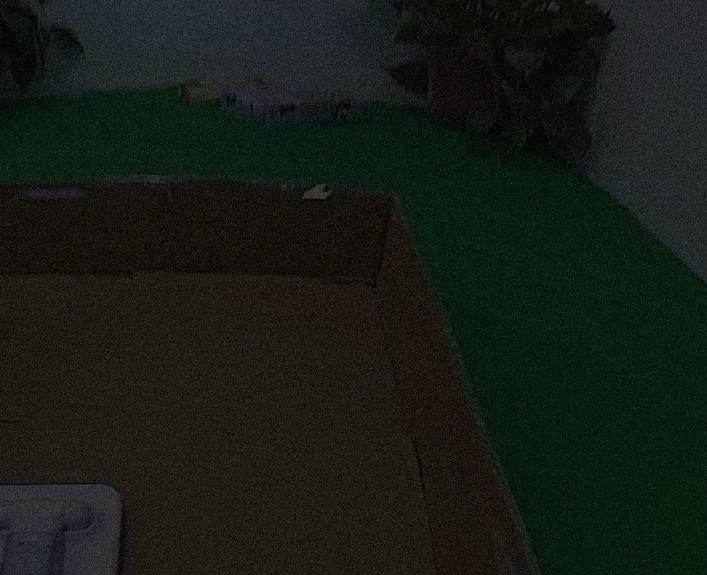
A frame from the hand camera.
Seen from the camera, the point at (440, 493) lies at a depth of twenty-eight centimetres.
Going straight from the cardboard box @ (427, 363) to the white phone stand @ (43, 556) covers twenty centimetres.
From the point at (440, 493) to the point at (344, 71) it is one hundred six centimetres.
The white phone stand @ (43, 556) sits twenty-one centimetres from the camera.
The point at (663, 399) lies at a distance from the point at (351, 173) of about forty-six centimetres.
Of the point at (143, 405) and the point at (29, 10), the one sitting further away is the point at (29, 10).
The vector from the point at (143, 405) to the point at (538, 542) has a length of twenty-two centimetres.
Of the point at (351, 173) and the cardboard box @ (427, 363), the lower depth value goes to the cardboard box @ (427, 363).
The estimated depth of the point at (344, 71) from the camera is one hundred twenty-two centimetres.
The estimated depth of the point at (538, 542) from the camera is thirty centimetres.
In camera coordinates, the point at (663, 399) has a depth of forty-five centimetres.
